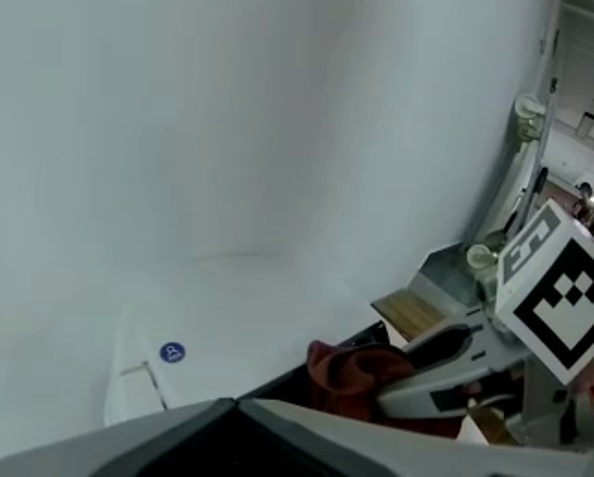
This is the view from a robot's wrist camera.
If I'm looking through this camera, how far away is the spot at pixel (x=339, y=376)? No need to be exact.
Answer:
About 21 cm.
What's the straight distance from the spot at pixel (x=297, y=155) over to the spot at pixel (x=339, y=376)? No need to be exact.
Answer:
About 30 cm, straight-line.
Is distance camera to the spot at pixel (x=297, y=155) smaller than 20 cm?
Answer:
No.
